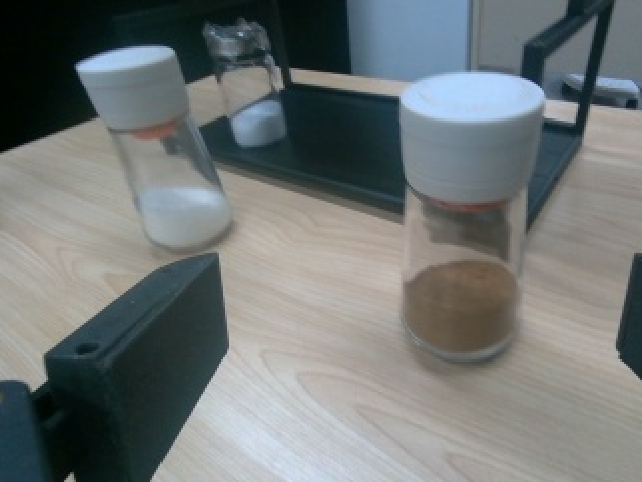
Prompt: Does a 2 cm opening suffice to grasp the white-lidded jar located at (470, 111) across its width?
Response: No.

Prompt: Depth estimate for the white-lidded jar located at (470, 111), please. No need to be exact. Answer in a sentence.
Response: The depth is 14 cm.

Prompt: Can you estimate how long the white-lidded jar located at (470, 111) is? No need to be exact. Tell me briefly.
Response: Maybe 12 cm.

